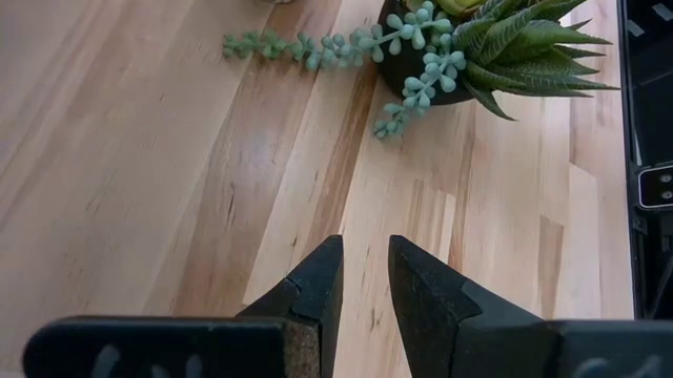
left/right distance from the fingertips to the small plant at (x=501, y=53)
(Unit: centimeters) Around 7.9 centimeters right.
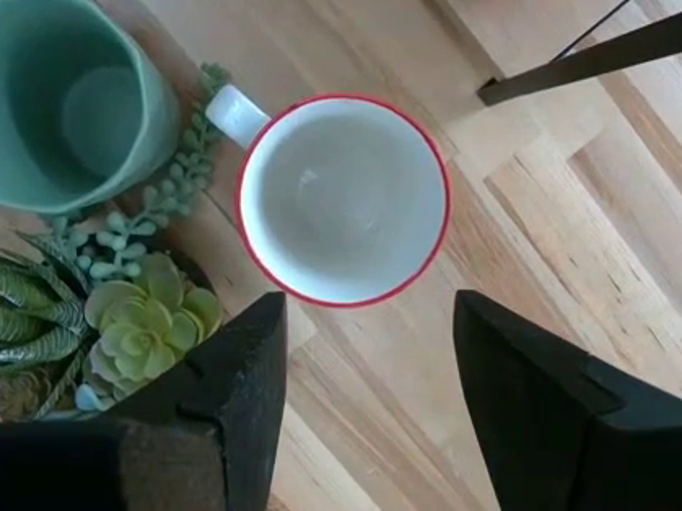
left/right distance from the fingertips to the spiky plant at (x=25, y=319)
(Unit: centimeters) Around 13.6 centimeters left.
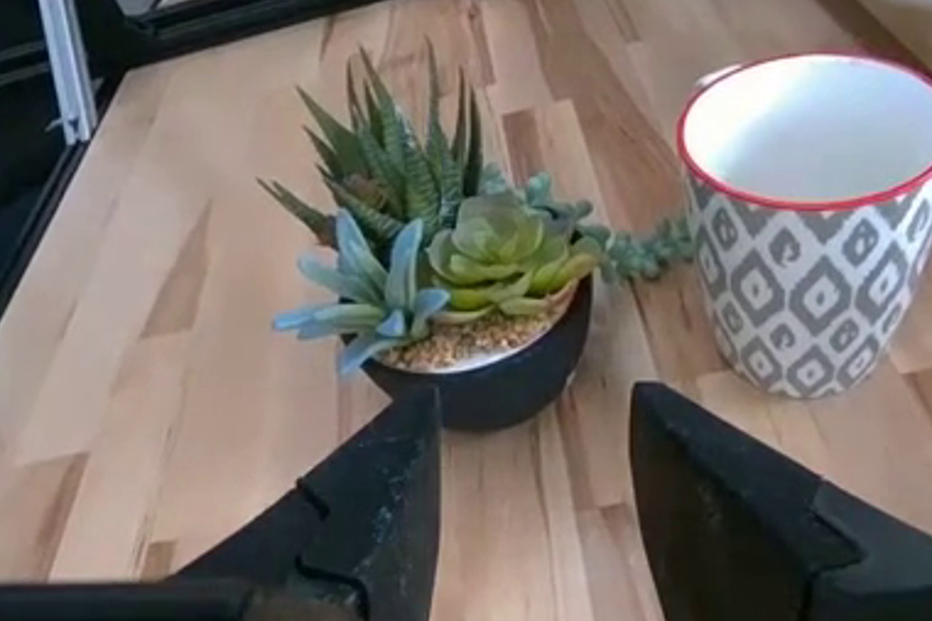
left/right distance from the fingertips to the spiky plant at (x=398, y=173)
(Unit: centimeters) Around 3.6 centimeters left.
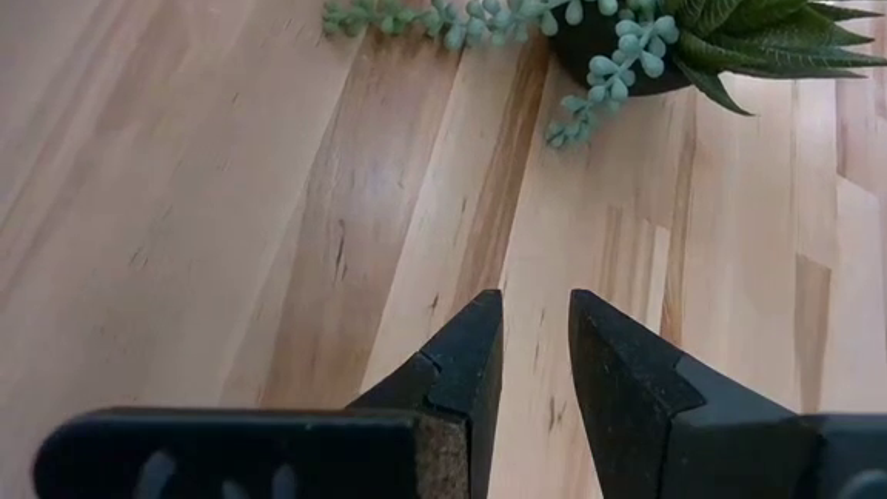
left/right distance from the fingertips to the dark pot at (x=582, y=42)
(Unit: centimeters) Around 2.8 centimeters right.
